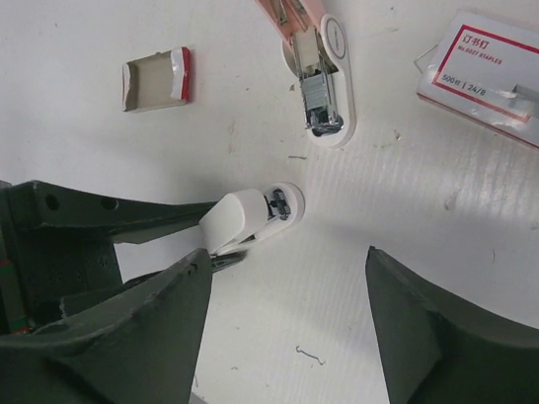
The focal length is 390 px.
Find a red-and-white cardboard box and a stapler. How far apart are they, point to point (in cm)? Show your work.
Red-and-white cardboard box: at (533, 86), depth ≈ 15.1 cm
Stapler: at (314, 39), depth ≈ 19.6 cm
Gap across the image ≈ 9.3 cm
Depth gap = 19.6 - 15.1 = 4.5 cm
Distance = sqrt(gap across the image^2 + depth gap^2) = sqrt(9.3^2 + 4.5^2) = 10.3 cm
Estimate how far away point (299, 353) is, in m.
0.236
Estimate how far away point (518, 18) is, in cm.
16.3
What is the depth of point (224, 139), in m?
0.262
